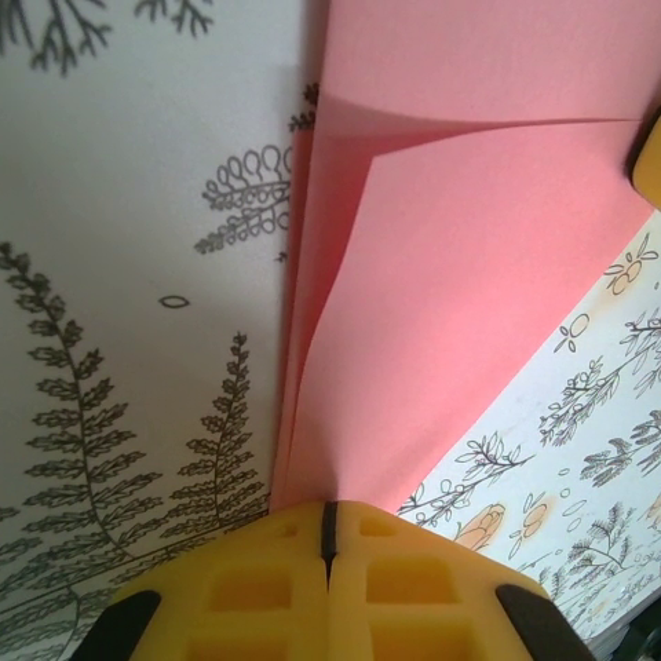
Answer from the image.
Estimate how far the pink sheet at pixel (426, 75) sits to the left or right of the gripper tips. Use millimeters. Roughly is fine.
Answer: right 11mm
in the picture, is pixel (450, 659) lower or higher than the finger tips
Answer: lower
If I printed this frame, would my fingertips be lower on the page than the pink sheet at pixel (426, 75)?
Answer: yes
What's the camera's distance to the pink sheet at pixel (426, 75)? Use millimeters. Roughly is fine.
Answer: 62mm
